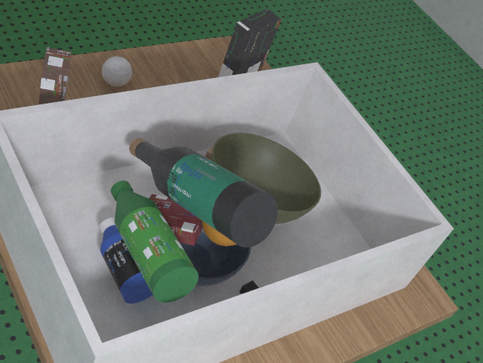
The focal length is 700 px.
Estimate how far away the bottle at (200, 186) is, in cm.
94.6
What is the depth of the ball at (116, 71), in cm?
132.8
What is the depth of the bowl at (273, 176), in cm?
119.0
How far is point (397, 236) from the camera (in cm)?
119.1
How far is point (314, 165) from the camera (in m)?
1.342
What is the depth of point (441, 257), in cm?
265.0
